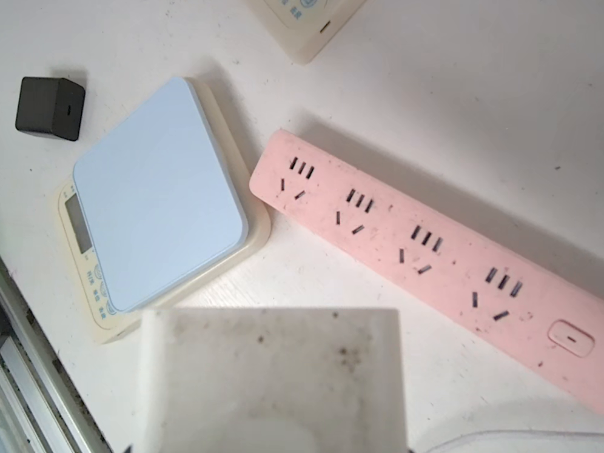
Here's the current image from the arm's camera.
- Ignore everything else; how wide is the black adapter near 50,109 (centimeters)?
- around 5.7 cm
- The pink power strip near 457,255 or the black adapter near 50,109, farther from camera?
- the black adapter
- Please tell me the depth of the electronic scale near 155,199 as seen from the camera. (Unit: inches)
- around 11.5 in
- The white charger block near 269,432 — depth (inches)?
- around 2.9 in
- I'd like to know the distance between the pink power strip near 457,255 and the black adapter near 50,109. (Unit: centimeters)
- around 34.0 cm
